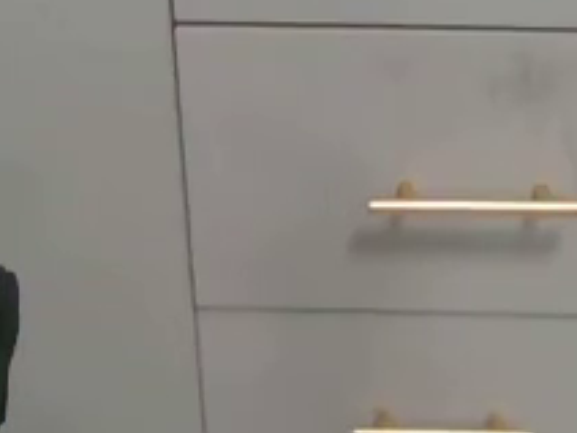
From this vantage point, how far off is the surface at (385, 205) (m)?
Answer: Somewhere near 0.636m.
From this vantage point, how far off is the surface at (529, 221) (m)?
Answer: Somewhere near 0.659m.
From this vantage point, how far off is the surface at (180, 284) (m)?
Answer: Somewhere near 0.702m.
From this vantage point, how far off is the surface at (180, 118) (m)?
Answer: Somewhere near 0.623m.
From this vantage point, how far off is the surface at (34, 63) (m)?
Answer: Somewhere near 0.603m.
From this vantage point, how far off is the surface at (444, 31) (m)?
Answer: Somewhere near 0.583m.
